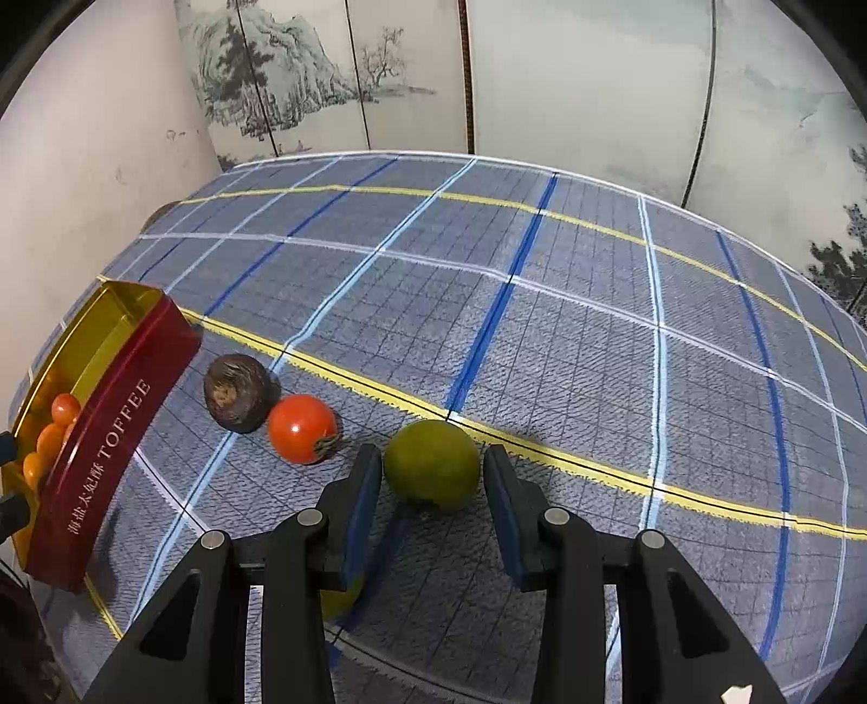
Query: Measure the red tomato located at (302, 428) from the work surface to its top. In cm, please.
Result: 2.7 centimeters.
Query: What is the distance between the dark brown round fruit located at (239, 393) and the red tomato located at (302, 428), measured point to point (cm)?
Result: 4.6 centimeters.
